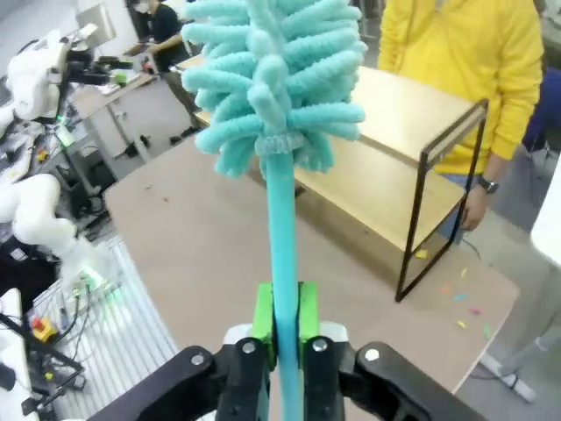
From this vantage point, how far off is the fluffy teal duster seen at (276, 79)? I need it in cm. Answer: 9.5 centimetres
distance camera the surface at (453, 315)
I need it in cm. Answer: 53.2 centimetres
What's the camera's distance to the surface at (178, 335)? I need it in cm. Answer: 62.9 centimetres
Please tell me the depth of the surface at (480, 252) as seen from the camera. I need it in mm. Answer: 1411 millimetres
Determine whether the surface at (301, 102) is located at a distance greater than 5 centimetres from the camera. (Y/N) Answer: Y
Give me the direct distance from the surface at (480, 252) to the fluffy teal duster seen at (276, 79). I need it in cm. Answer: 169.0 centimetres
